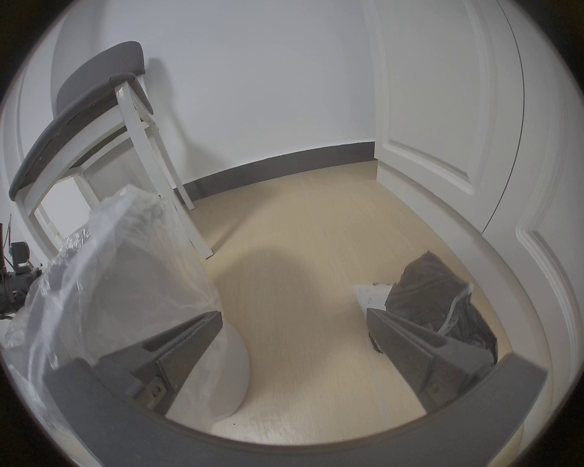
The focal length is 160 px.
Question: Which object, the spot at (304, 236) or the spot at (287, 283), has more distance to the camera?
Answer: The spot at (304, 236)

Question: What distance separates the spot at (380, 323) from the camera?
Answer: Approximately 7.4 cm

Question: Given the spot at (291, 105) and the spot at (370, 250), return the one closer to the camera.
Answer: The spot at (370, 250)

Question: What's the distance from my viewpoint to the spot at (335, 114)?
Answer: Approximately 52.7 cm

